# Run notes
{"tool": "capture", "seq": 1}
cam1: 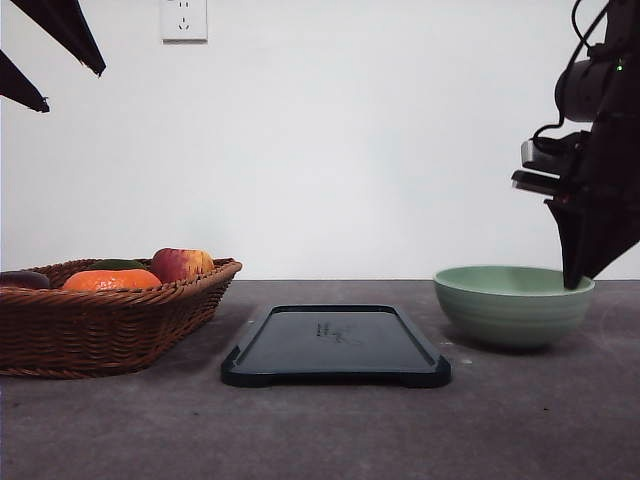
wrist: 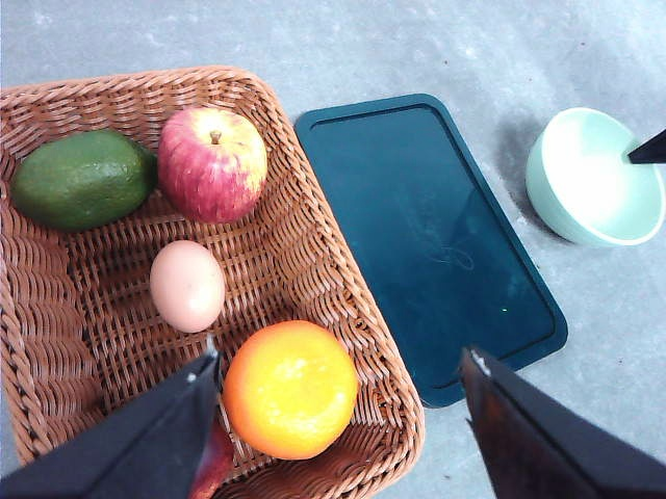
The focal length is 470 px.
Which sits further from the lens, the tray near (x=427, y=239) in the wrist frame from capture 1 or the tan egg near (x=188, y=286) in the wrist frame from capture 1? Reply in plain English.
Given the tan egg near (x=188, y=286) in the wrist frame from capture 1 and the tray near (x=427, y=239) in the wrist frame from capture 1, the farther one from the lens is the tray.

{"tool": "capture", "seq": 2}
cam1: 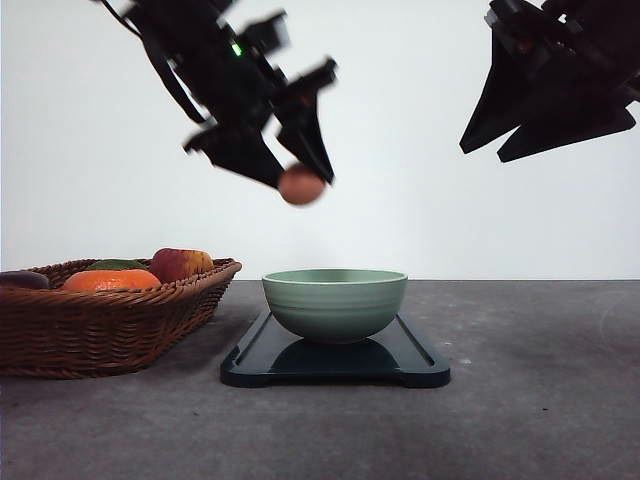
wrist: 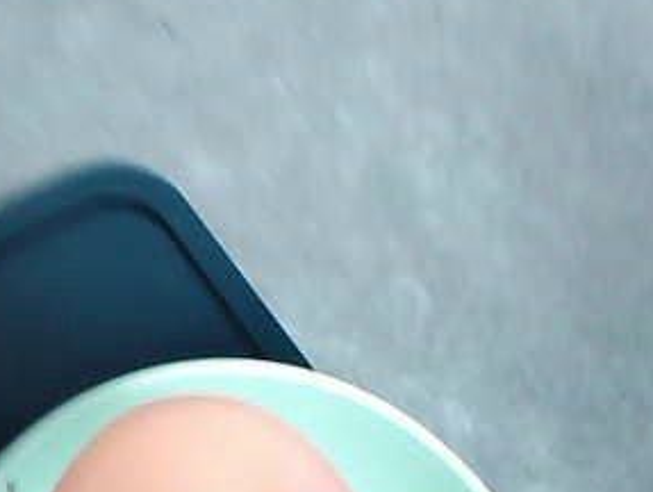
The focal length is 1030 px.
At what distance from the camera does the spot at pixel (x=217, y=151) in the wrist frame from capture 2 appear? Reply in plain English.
Along the camera's viewing axis, the spot at pixel (x=217, y=151) in the wrist frame from capture 2 is 34.6 centimetres out.

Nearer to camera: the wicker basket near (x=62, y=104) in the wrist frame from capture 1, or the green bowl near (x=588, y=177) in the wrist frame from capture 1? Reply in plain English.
The nearer to the camera, of the wicker basket near (x=62, y=104) in the wrist frame from capture 1 and the green bowl near (x=588, y=177) in the wrist frame from capture 1, is the wicker basket.

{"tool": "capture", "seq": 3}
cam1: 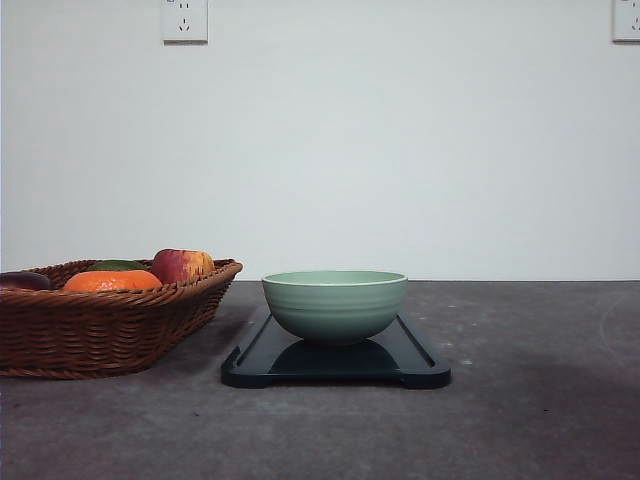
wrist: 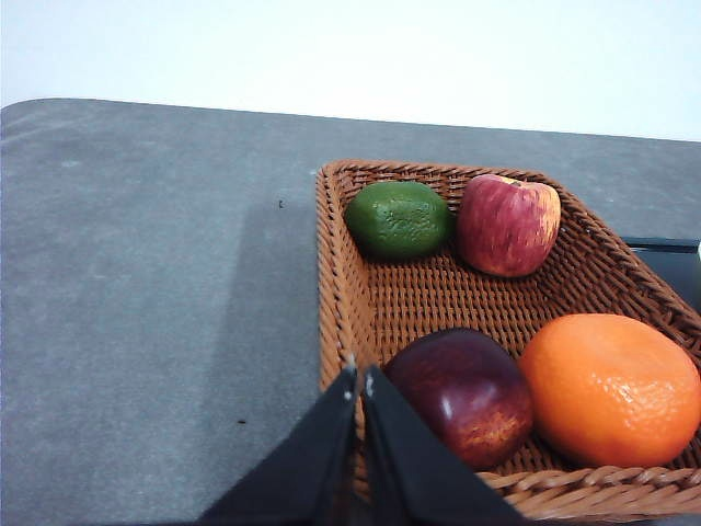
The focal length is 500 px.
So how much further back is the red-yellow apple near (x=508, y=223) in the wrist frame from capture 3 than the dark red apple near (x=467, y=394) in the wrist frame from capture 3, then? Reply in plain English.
Measured from the camera, the red-yellow apple near (x=508, y=223) in the wrist frame from capture 3 sits behind the dark red apple near (x=467, y=394) in the wrist frame from capture 3 by 13.9 centimetres.

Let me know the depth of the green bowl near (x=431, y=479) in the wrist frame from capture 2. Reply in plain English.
The distance from the camera to the green bowl near (x=431, y=479) in the wrist frame from capture 2 comes out to 24.7 centimetres.

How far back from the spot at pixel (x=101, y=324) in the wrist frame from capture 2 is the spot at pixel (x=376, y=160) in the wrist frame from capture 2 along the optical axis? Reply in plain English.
Along the depth axis, the spot at pixel (x=376, y=160) in the wrist frame from capture 2 lies beyond the spot at pixel (x=101, y=324) in the wrist frame from capture 2 by 6.7 centimetres.

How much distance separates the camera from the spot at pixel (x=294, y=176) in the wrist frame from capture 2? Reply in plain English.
In camera coordinates, the spot at pixel (x=294, y=176) in the wrist frame from capture 2 has a depth of 35.1 centimetres.

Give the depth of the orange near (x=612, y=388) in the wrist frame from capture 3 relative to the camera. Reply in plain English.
Seen from the camera, the orange near (x=612, y=388) in the wrist frame from capture 3 lies at a depth of 20.7 centimetres.

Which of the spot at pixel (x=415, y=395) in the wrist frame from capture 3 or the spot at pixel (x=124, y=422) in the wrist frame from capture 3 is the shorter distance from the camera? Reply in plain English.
In the comparison between the spot at pixel (x=415, y=395) in the wrist frame from capture 3 and the spot at pixel (x=124, y=422) in the wrist frame from capture 3, the closer to the camera is the spot at pixel (x=415, y=395) in the wrist frame from capture 3.

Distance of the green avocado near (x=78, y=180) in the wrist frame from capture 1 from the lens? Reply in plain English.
Along the camera's viewing axis, the green avocado near (x=78, y=180) in the wrist frame from capture 1 is 27.9 centimetres out.

